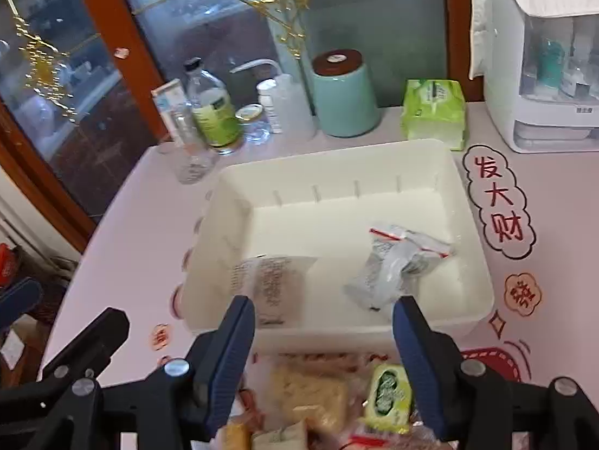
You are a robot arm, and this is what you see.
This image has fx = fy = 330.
To fit around the teal jar at pixel (347, 111), the fingers should spread ten centimetres.
The distance from the white tray at pixel (317, 204) to the green tissue pack at pixel (435, 106) is twenty-three centimetres.
The white tray sits forty-eight centimetres from the camera.
